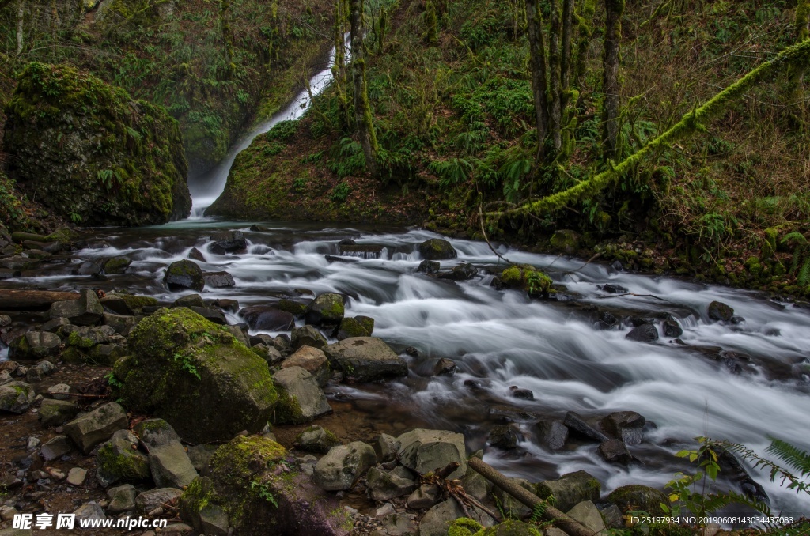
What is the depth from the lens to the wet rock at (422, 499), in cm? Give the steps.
Edges: (406, 508), (436, 486)
Physical size across the line of sight ≈ 23.7 cm
Size in pixels = √((436 - 406)² + (508 - 486)²) = 37 px
Focal length ≈ 480 px
Distance = focal length × physical size / size in pixels = 480 × 23.7 / 37 = 307.5 cm
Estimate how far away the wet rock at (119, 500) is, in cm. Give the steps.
Edges: (121, 485), (121, 512)
Physical size across the line of sight ≈ 16.2 cm
Size in pixels = 512 - 485 = 27 px
Distance = focal length × physical size / size in pixels = 480 × 16.2 / 27 = 288.0 cm
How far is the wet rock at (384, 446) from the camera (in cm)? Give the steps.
Edges: (384, 433), (384, 462)
Physical size across the line of sight ≈ 22.3 cm
Size in pixels = 462 - 433 = 29 px
Distance = focal length × physical size / size in pixels = 480 × 22.3 / 29 = 369.1 cm
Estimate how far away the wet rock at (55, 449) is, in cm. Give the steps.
Edges: (41, 455), (68, 440)
Physical size across the line of sight ≈ 21.0 cm
Size in pixels = √((68 - 41)² + (455 - 440)²) = 31 px
Distance = focal length × physical size / size in pixels = 480 × 21.0 / 31 = 325.2 cm
